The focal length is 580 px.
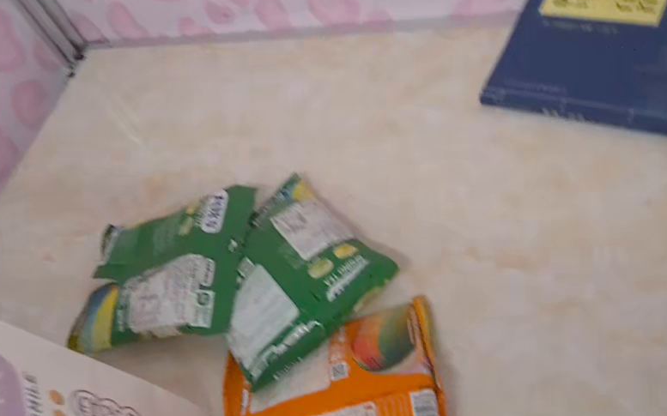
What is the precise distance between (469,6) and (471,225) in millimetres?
246

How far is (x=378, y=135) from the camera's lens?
52.9 centimetres

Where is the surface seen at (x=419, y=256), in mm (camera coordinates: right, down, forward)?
(65, 38, 439)

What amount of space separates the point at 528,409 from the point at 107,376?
0.850ft

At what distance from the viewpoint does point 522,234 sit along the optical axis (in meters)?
0.42

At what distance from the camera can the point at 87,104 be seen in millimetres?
727

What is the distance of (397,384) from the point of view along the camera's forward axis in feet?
1.16

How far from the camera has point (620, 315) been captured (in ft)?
1.19

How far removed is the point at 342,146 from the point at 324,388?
23.3 cm

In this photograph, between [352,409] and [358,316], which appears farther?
[358,316]

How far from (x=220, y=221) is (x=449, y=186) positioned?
0.19 m

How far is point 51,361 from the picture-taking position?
0.979 ft

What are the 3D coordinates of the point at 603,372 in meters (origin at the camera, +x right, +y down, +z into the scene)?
(0.165, 0.096, 0.344)

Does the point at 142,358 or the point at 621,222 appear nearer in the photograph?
the point at 621,222

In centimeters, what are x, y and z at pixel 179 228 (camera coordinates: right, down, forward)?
(-13.0, 2.0, 49.2)

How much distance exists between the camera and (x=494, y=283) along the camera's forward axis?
15.91 inches

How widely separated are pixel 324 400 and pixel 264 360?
0.185 feet

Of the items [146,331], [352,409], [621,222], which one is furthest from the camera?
[146,331]

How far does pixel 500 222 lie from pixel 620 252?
0.271 ft

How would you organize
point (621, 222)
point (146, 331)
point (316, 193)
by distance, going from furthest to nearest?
1. point (316, 193)
2. point (146, 331)
3. point (621, 222)

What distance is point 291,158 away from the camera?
0.55 meters

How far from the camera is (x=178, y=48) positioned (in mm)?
722
